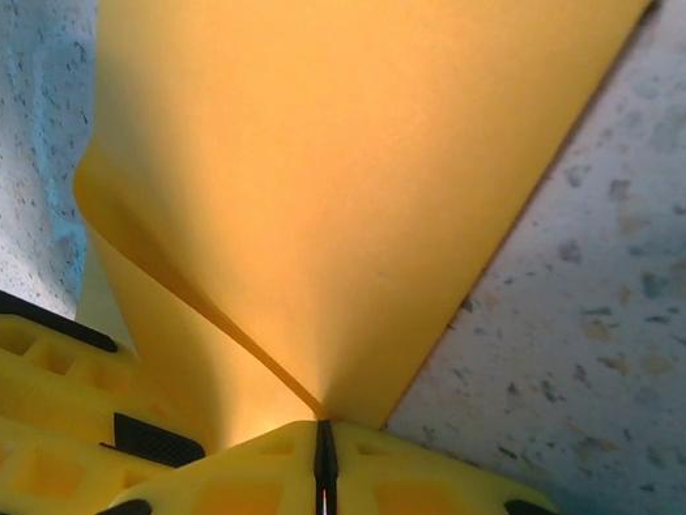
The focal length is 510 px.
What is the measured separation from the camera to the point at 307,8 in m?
0.069

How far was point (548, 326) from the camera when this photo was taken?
6.2 cm

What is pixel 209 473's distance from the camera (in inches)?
2.71

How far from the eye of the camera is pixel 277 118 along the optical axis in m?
0.079

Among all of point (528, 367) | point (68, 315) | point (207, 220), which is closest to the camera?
point (528, 367)

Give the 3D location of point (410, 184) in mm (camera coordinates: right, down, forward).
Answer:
(9, -9, 68)

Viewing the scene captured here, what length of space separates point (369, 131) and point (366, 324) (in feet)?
0.097

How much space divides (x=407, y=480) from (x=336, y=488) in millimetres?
10

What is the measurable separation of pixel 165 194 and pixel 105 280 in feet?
0.153

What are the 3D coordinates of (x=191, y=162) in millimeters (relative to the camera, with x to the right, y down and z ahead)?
(-29, -18, 96)

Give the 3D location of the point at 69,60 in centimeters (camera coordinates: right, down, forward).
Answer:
(-6.5, -4.7, 11.7)

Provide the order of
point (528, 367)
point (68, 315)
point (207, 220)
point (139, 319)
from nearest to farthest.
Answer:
point (528, 367)
point (207, 220)
point (139, 319)
point (68, 315)

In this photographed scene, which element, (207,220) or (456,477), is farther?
(207,220)

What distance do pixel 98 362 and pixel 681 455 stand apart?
0.374 ft

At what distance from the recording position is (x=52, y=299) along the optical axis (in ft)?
0.575

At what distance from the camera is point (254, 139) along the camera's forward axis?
84 mm

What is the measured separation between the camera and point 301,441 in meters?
0.079

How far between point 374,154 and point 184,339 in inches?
2.55

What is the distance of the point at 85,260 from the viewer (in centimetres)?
14.6

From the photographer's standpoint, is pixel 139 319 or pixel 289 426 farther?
pixel 139 319

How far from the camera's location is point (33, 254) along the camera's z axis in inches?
6.87

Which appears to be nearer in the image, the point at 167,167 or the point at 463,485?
the point at 463,485
